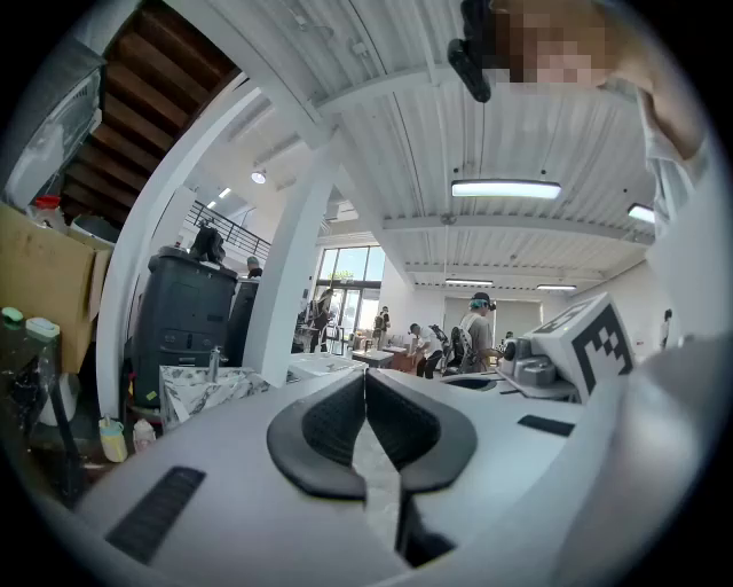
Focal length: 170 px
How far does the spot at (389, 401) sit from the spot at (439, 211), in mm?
2656 millimeters

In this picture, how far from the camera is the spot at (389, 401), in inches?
The camera is 3.2 inches from the spot at (389, 401).

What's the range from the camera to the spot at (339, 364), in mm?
Looks like 1378 millimeters.

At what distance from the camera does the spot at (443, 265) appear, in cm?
Somewhere near 389.5 centimeters.

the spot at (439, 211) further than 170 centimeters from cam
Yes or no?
Yes.

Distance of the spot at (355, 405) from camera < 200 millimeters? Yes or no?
Yes.

